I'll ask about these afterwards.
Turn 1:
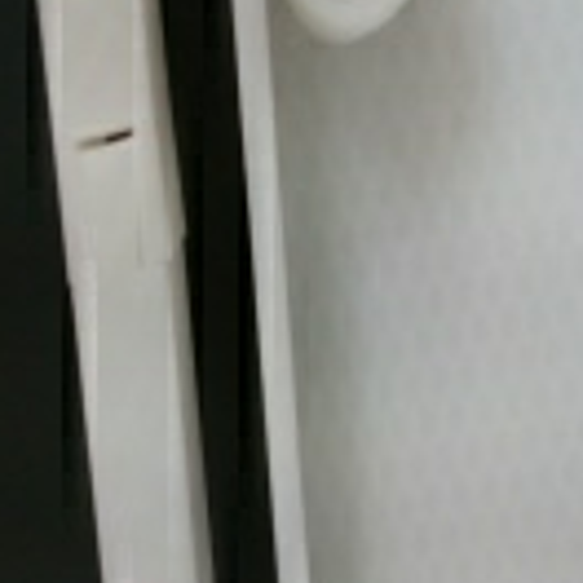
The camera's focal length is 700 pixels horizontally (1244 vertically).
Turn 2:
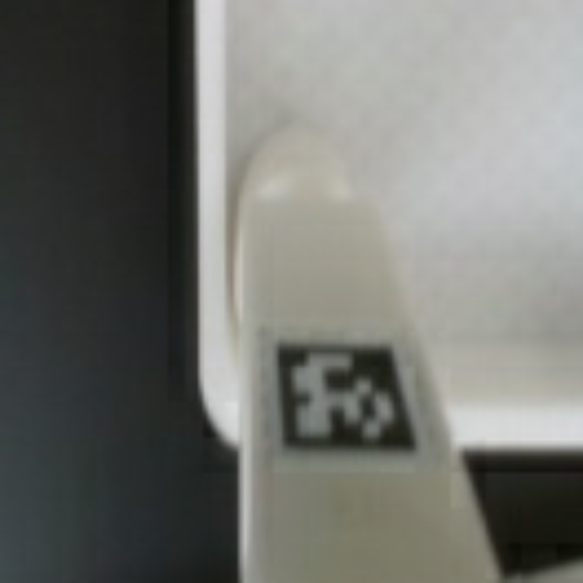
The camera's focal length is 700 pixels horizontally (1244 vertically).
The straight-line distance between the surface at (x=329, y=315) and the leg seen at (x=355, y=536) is 0.04 metres.
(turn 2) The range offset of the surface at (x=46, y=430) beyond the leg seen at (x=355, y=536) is 0.12 metres.
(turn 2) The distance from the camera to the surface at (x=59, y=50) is 0.19 metres.
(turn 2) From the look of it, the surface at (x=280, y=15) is 0.19 metres from the camera.
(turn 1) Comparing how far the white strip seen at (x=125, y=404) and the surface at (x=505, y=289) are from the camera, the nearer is the white strip seen at (x=125, y=404).
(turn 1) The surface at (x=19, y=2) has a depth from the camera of 0.16 metres.
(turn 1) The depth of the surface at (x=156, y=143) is 0.14 metres.
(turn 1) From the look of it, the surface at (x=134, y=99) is 0.14 metres from the camera.
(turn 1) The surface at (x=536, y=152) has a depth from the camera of 0.17 metres.
